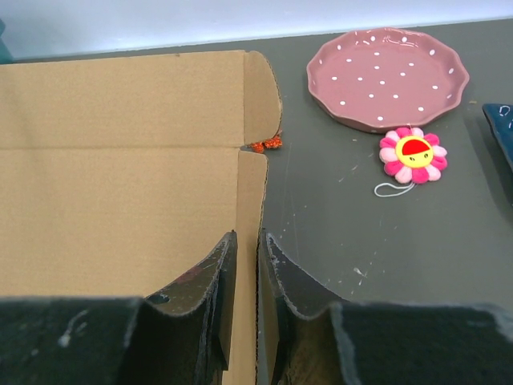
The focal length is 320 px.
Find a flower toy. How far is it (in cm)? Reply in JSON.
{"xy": [412, 156], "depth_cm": 33.7}
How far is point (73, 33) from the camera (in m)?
0.570
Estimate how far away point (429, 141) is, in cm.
34.4
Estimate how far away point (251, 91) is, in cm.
18.6
